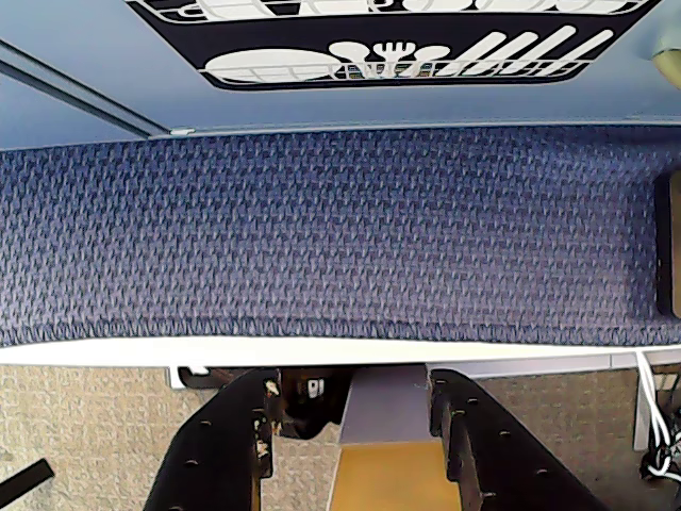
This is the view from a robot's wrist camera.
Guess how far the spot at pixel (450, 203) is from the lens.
Roughly 321 millimetres.
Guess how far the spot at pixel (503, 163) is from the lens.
Roughly 320 millimetres.
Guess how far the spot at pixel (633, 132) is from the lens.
Roughly 316 millimetres.
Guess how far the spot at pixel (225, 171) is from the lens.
Roughly 322 millimetres.
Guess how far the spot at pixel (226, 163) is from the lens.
Roughly 322 millimetres.
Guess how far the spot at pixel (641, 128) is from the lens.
Roughly 316 millimetres.
